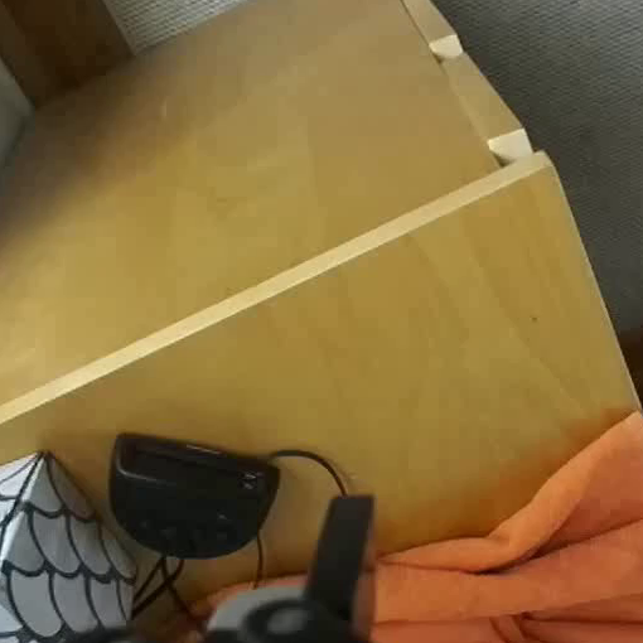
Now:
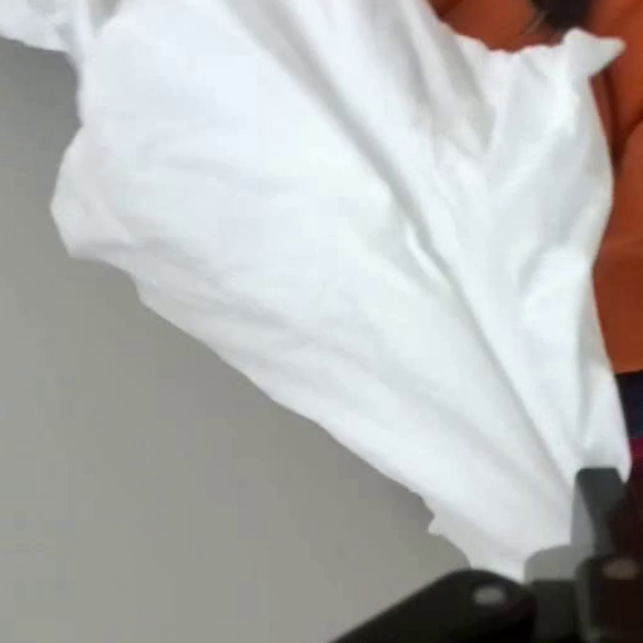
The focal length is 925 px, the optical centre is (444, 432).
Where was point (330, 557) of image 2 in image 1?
out of view
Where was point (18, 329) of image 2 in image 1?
out of view
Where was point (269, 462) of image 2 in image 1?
out of view
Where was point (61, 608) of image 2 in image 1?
out of view
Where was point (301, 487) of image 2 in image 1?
out of view
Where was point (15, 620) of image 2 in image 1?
out of view
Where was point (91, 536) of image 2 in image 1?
out of view
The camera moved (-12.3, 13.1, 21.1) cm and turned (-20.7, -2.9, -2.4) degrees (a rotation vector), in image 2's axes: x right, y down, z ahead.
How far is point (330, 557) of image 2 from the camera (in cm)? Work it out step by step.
In image 1: out of view, so can't triangulate
Estimated depth ≈ 68.7 cm
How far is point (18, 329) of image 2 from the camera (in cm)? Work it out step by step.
In image 1: out of view, so can't triangulate
Estimated depth ≈ 59.3 cm
